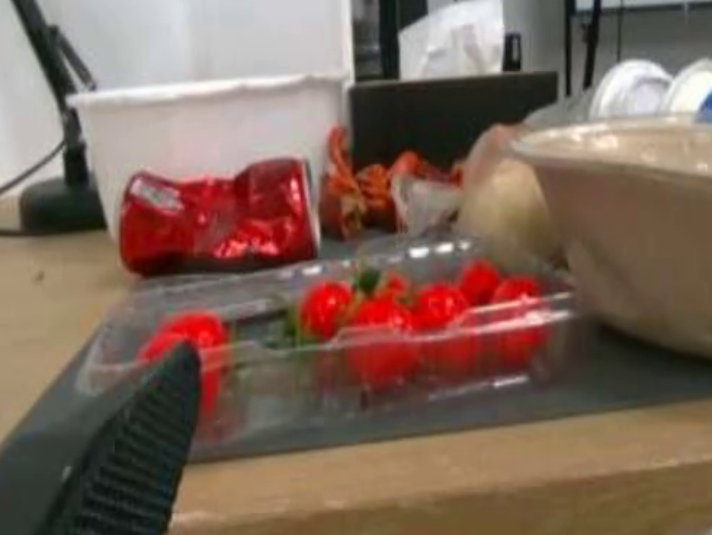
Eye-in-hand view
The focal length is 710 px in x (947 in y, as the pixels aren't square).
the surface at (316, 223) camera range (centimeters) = 46.6
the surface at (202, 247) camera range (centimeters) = 44.9
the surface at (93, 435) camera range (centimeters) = 9.1
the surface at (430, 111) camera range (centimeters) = 73.5
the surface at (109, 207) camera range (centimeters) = 55.4
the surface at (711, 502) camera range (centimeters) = 22.1
